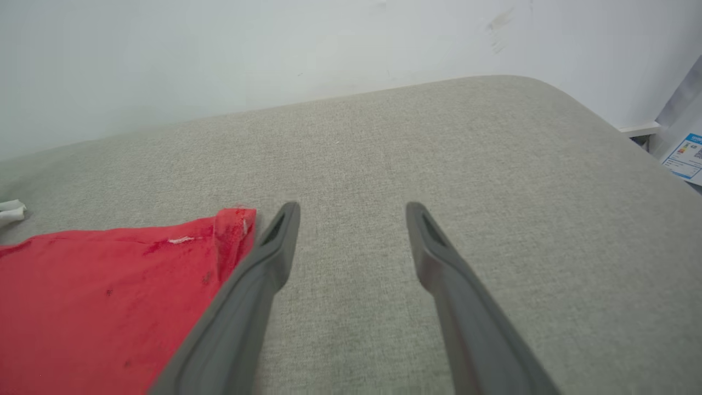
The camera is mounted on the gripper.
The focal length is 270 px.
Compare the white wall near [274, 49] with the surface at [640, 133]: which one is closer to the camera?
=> white wall near [274, 49]
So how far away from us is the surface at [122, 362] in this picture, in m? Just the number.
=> 0.142
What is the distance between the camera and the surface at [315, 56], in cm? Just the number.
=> 47.6
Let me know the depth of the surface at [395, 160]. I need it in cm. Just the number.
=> 24.6
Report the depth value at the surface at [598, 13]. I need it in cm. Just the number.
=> 46.0
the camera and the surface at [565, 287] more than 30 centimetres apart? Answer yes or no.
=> no
